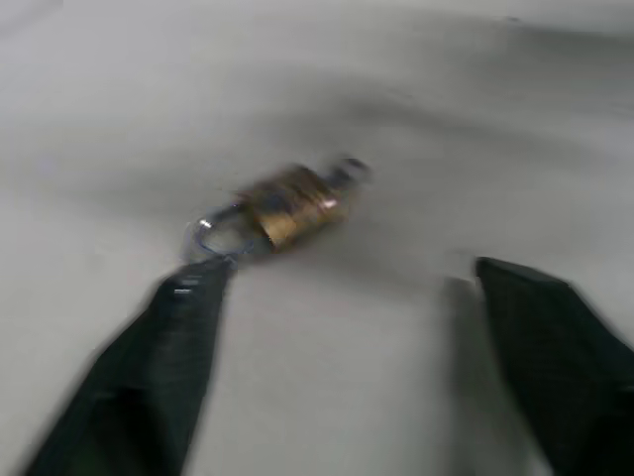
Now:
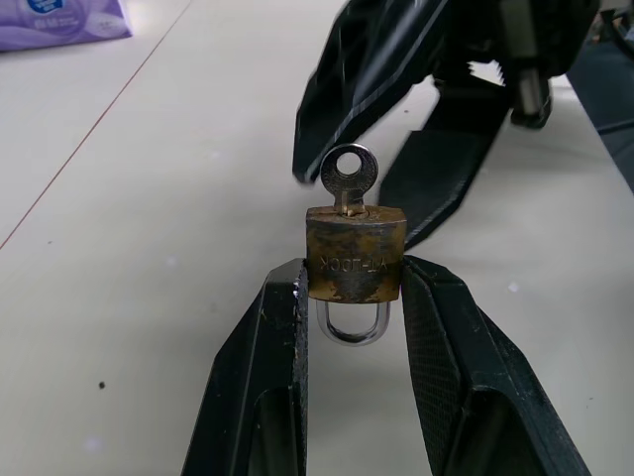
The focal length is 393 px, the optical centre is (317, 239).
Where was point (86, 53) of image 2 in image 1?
out of view
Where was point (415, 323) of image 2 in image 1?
on the gripper
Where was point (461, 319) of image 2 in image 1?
on the gripper
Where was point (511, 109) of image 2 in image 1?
moved
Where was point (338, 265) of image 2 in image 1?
moved
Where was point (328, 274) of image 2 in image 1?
moved
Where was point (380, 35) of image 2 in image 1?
moved
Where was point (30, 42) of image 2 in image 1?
out of view
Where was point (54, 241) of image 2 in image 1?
out of view
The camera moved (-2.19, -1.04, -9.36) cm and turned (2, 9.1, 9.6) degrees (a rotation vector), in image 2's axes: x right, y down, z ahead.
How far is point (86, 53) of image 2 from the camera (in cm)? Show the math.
In image 1: out of view, so can't triangulate
Depth by eye ≈ 35.4 cm
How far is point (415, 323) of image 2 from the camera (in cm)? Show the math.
In image 1: it moves with the camera, so can't triangulate
Depth by eye ≈ 8.5 cm
